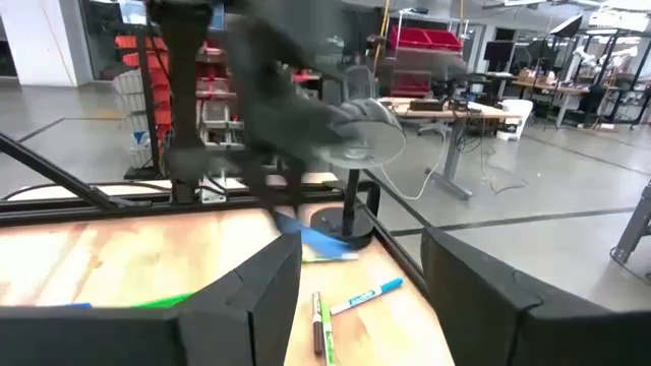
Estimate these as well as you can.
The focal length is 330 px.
The surface at (86, 142) has a depth from the camera of 326 cm.
The estimated depth of the surface at (143, 165) from the camera is 271 cm.
Along the camera's viewing axis, the surface at (142, 215) is 66 cm out.
Between the surface at (615, 134) and the surface at (75, 51), the more distant from the lens is the surface at (615, 134).
The distance from the camera to the surface at (115, 140) is 338 cm.
The range from the camera to the surface at (65, 43) is 453 cm.
